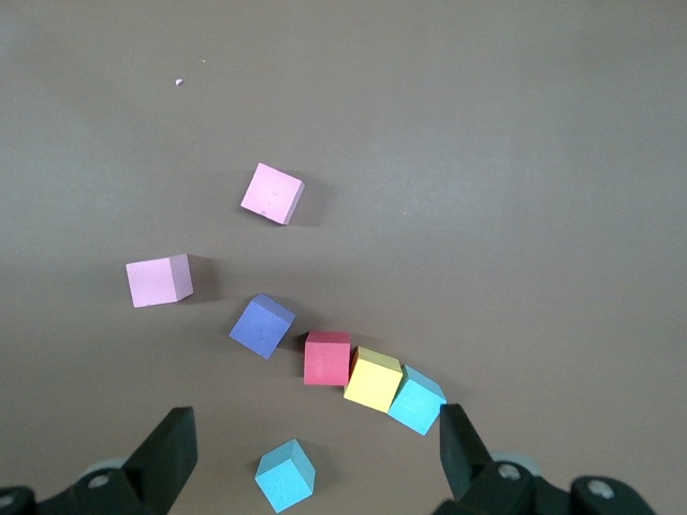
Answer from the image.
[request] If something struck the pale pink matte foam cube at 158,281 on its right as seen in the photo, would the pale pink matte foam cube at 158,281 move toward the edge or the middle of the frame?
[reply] The edge.
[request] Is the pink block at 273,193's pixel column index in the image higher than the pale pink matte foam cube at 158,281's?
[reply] Yes.
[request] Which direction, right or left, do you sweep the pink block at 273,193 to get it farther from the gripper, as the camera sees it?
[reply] Left.
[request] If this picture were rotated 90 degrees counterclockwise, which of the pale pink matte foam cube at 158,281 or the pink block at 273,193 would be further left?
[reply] The pink block.
